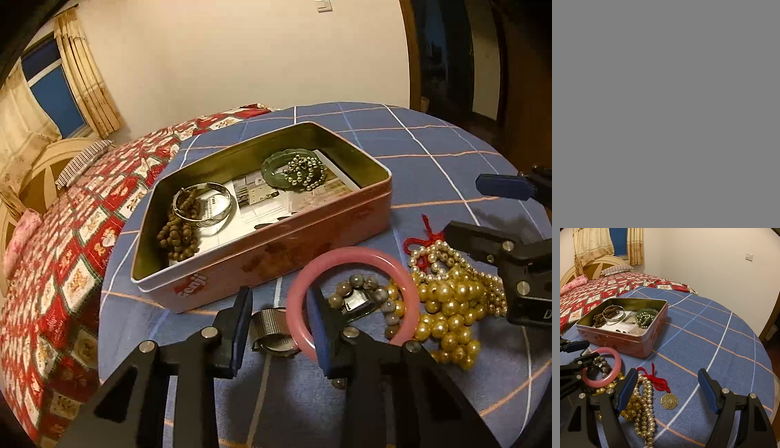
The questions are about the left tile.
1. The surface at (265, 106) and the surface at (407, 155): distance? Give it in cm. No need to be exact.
About 51 cm.
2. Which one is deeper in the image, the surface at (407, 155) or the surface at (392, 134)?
The surface at (392, 134) is the more distant one.
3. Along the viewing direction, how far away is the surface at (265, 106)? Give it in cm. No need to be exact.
The depth is 57 cm.
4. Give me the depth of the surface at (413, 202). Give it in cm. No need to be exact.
It's about 17 cm away.
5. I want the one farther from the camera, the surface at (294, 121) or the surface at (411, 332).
The surface at (294, 121), it's more distant.
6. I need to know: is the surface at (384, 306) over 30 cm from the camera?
nope
